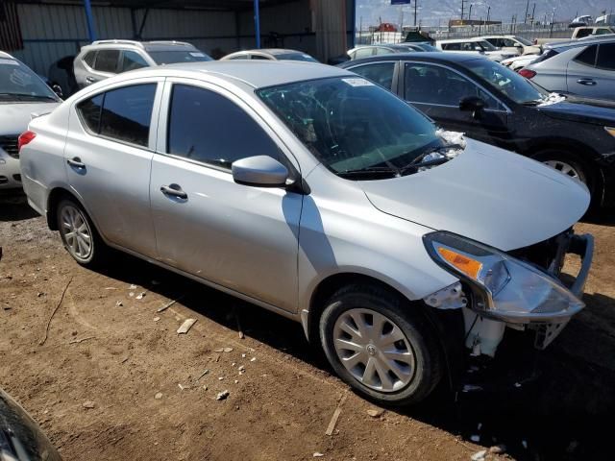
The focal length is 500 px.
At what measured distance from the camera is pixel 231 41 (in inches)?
968

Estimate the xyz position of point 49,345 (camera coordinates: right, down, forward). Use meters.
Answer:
(-1.70, 0.76, 3.33)

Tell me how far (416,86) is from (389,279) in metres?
4.16

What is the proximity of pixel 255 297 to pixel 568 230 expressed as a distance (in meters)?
1.82

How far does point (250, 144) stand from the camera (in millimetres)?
2912

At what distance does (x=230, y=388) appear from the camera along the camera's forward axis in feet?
9.43

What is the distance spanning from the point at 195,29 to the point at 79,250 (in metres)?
21.2

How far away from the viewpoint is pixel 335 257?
2521 mm

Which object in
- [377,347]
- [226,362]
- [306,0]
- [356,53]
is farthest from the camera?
[306,0]

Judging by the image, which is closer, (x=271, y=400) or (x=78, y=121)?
(x=271, y=400)

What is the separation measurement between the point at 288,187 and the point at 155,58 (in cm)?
863

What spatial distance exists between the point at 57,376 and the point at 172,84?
6.40ft

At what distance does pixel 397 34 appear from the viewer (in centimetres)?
4534

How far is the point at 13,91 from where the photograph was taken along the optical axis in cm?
671

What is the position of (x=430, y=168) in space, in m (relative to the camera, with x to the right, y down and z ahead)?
(0.71, -0.36, 2.93)

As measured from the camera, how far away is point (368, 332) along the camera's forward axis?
8.45 ft

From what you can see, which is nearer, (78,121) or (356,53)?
(78,121)

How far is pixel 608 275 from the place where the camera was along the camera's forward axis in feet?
13.2

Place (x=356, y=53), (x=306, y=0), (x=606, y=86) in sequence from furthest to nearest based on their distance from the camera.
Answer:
(x=306, y=0) > (x=356, y=53) > (x=606, y=86)

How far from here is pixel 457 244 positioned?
2314 millimetres

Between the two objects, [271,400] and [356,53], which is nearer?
[271,400]

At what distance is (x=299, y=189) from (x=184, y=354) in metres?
1.34

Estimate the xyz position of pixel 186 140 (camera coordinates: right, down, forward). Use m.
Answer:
(-0.77, -0.57, 3.20)
